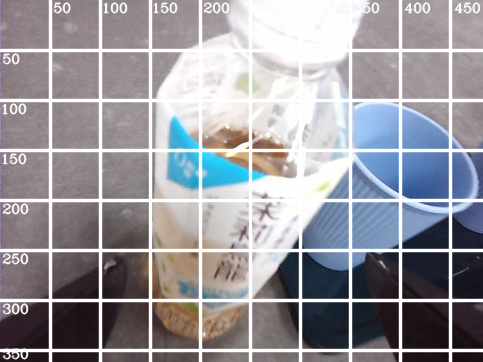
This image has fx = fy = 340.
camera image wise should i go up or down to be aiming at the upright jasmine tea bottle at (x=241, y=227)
Up
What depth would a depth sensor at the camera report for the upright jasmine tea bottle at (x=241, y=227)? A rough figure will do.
10cm
